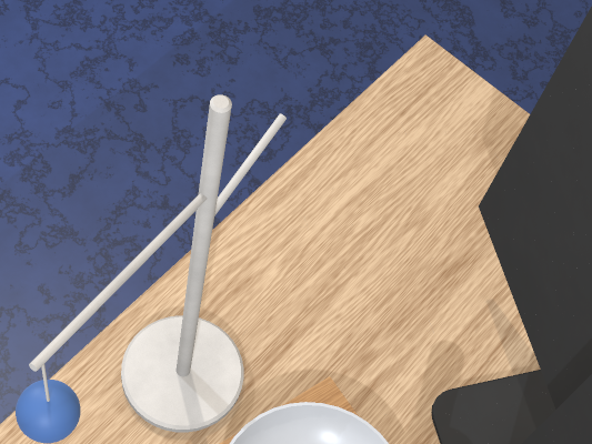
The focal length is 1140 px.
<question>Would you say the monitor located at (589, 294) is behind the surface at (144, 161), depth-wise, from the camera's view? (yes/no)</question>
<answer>No</answer>
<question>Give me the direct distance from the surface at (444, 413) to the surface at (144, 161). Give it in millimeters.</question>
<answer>Around 1102 mm</answer>
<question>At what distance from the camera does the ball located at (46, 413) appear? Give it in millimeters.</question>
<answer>Around 744 mm</answer>
